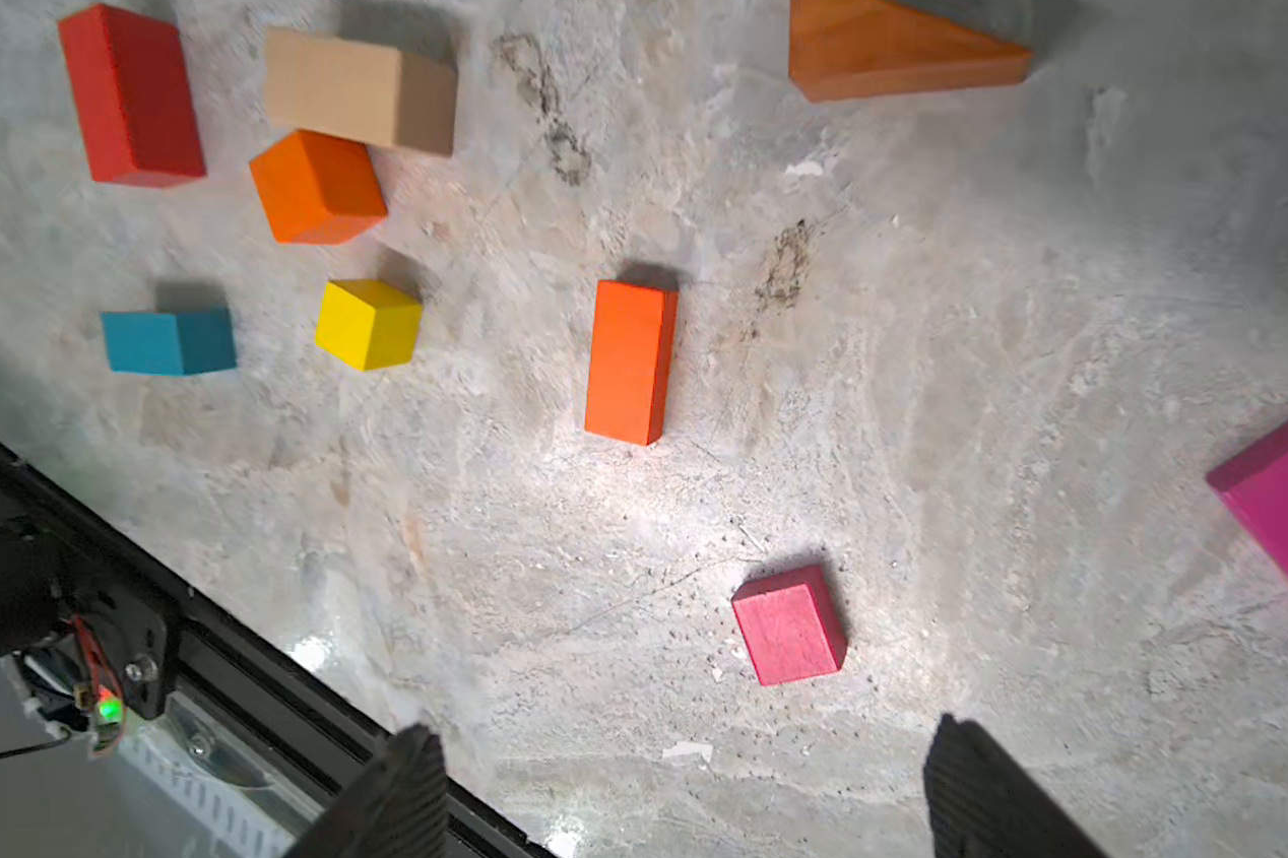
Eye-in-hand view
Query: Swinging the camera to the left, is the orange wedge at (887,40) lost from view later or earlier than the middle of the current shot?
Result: earlier
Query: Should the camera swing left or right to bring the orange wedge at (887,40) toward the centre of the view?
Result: right
